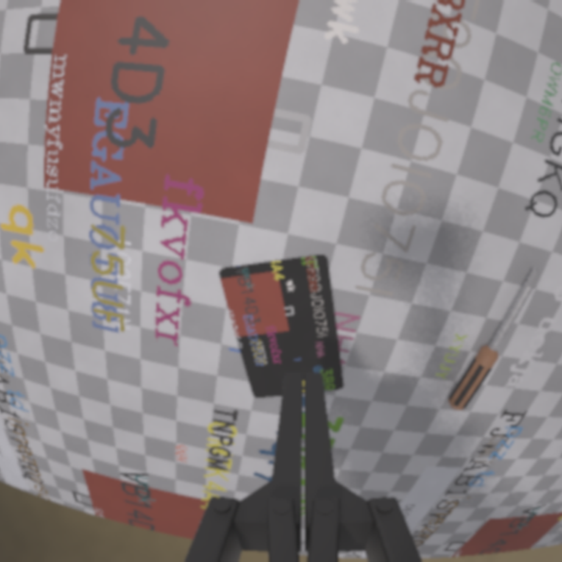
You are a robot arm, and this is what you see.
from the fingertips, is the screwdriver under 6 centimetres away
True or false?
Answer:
False.
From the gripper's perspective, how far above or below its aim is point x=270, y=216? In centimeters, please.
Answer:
Nudge it 4.4 centimetres up.
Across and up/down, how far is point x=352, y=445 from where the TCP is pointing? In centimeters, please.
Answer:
Approximately 3.2 centimetres right and 11.2 centimetres down.
